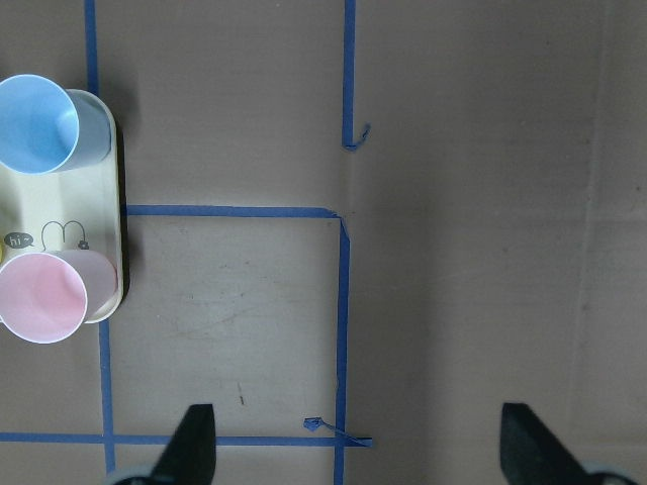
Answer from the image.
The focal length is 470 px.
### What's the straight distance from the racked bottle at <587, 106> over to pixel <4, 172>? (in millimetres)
not in the image

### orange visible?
no

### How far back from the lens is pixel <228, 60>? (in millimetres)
438 mm

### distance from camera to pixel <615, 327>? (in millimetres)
477 mm

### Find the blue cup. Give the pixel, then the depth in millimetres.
<36, 122>, 419 mm

